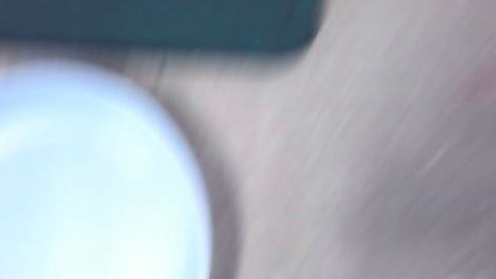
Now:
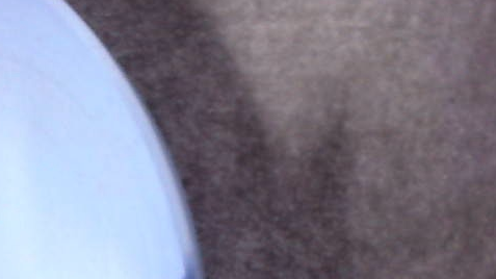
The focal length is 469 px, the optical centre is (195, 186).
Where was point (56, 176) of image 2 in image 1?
[104, 206]
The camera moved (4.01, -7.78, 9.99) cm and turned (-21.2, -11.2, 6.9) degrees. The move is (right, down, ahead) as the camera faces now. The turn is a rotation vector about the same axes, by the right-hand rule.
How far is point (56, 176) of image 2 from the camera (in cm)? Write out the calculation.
Same point in image 1: (104, 206)
Lens distortion: small
Without the rotation = (104, 206) rotated by (21.2, 11.2, -6.9) degrees = (188, 34)
Parallax in y = 34 - 176 = -142 px
Pixels from centre = 34 - 186 = -152 px
Depth = (focal length * move down - pixels from centre * move ahead) / parallax = (469 * (-7.78) - (-152) * 9.99) / (-142) = (-3648.82 - (-1518.48)) / (-142) = -2130.34 / (-142) = 15.0 cm
